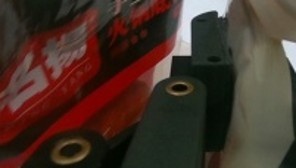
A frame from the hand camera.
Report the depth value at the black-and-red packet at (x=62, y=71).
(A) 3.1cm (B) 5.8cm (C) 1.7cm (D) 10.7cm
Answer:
(D) 10.7cm
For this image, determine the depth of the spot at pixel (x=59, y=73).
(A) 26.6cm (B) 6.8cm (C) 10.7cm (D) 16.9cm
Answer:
(C) 10.7cm
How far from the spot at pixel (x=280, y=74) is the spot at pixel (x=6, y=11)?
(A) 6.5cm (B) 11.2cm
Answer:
(A) 6.5cm
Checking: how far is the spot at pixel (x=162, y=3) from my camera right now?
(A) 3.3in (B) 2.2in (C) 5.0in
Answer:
(C) 5.0in
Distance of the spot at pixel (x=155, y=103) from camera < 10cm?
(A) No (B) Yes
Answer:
(B) Yes
